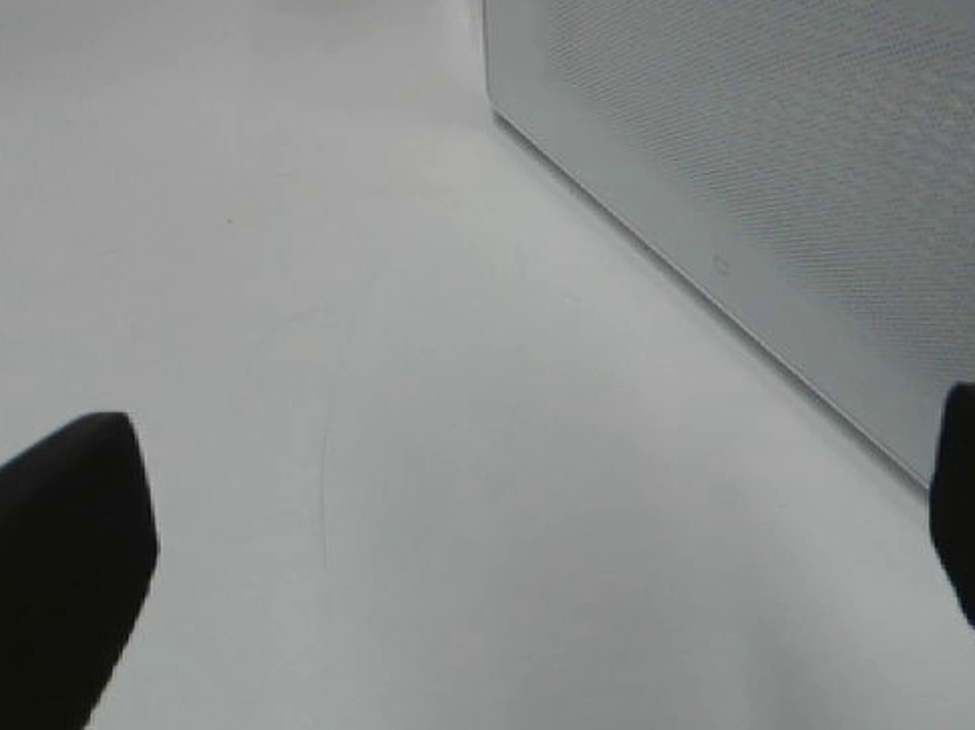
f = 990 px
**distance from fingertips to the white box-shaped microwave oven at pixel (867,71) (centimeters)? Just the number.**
23.6

